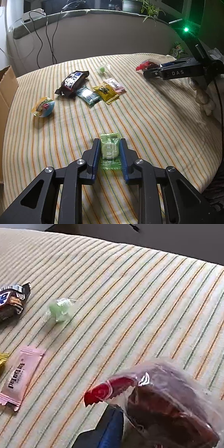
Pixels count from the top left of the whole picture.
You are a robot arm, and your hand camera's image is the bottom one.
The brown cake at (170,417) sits 9 cm from the camera.
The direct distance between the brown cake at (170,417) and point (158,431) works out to 1 cm.
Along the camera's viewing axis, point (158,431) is 10 cm out.
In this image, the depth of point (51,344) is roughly 18 cm.
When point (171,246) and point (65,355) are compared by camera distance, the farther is point (171,246).
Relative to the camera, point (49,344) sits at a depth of 18 cm.
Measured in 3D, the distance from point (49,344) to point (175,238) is 47 cm.
